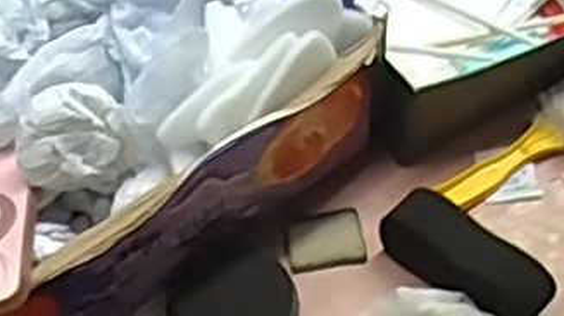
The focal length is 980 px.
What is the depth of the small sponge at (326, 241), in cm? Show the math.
Opposite edges: (285, 248), (364, 234)
Actual size: about 6.2 cm
Apparent size = sqrt((364 - 285)^2 + (248 - 234)^2) = 80 px
Depth = focal length * actual size / apparent size = 980 * 6.2 / 80 = 76.0 cm
